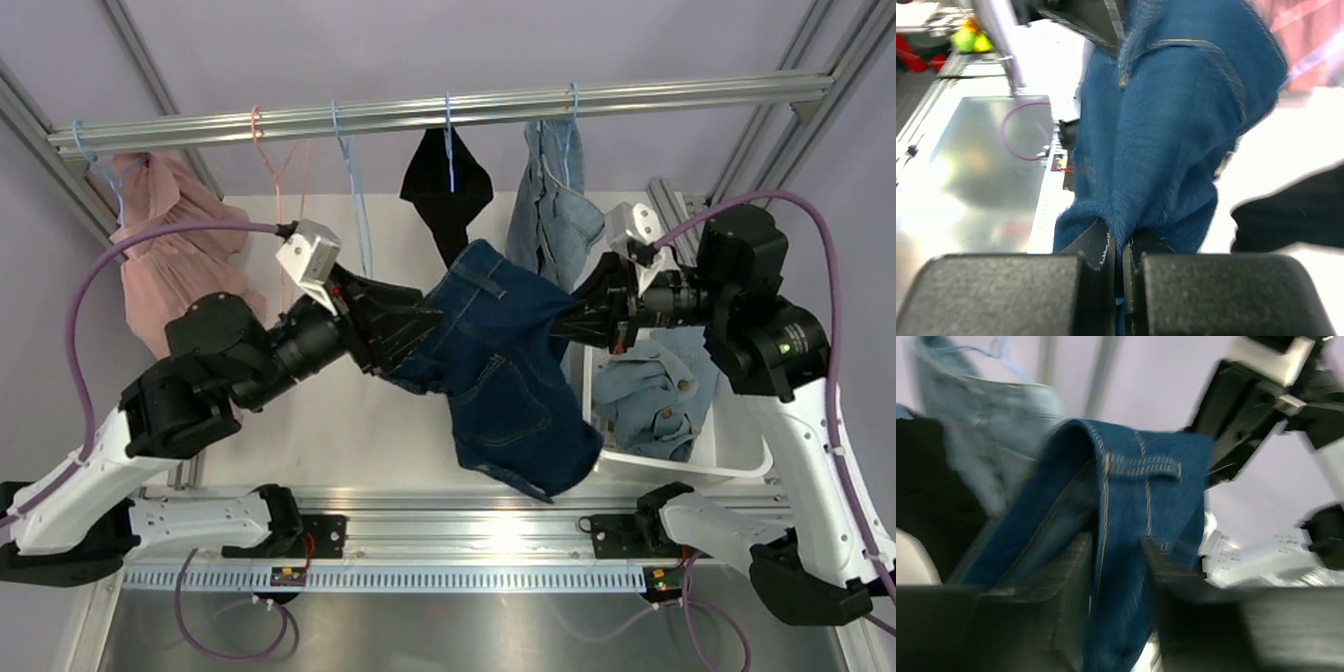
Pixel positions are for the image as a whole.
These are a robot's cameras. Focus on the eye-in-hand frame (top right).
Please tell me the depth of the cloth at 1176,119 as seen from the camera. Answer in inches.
4.2 in.
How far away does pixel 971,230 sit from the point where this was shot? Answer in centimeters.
60.9 cm.
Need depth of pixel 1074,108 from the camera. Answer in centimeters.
58.0 cm.
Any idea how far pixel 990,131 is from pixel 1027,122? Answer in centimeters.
10.6 cm.
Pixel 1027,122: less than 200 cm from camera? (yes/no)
Yes.
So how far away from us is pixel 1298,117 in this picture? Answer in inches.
31.0 in.
